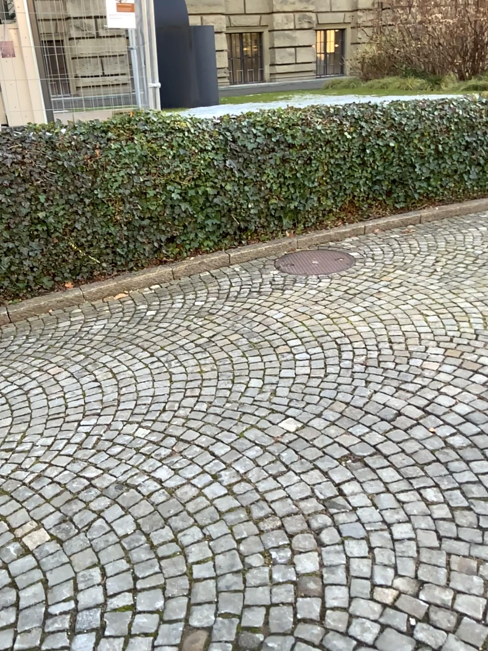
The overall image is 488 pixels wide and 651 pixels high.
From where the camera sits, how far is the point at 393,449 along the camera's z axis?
2822 millimetres

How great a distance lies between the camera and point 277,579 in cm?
213

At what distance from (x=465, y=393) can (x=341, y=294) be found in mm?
1660

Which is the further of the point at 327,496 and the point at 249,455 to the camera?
the point at 249,455

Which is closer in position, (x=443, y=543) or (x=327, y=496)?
(x=443, y=543)

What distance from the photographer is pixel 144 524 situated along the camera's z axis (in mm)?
2483

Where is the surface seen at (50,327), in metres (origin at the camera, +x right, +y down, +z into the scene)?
(-1.54, 0.02, 4.65)

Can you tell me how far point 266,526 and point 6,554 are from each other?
107 centimetres

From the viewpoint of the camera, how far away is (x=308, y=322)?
4260 mm

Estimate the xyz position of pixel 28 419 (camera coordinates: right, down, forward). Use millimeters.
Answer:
(-1250, 543, 3389)

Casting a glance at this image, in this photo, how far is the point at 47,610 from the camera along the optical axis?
2.09 meters

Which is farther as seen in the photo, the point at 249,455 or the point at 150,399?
the point at 150,399

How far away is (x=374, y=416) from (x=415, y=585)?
113cm

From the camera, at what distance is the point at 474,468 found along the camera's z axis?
8.68ft

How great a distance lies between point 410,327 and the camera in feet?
13.2

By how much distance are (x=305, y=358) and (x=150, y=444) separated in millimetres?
1205

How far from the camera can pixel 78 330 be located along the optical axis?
454 cm

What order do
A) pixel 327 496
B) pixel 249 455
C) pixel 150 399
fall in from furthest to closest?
1. pixel 150 399
2. pixel 249 455
3. pixel 327 496

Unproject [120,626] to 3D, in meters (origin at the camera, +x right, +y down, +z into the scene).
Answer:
(-0.42, 1.01, 1.99)

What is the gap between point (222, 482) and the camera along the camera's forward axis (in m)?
2.71

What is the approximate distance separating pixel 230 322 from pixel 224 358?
1.90ft

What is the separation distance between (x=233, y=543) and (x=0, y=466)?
138cm

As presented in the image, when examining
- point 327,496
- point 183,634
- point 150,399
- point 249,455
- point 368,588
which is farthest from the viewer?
point 150,399
